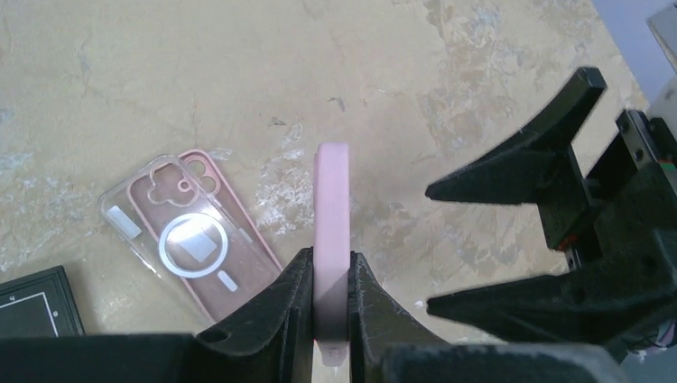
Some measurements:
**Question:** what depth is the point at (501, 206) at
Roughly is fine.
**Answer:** 463 mm.

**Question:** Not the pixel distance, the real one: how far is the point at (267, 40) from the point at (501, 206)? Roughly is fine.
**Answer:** 327 mm.

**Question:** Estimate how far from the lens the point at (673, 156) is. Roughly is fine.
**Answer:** 165 mm.

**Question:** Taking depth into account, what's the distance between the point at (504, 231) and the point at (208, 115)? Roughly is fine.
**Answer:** 354 mm.

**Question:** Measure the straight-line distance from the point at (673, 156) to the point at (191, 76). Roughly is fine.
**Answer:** 364 mm.

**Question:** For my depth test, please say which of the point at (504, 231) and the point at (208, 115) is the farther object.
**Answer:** The point at (504, 231).

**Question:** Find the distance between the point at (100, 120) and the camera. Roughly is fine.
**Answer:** 339 mm.

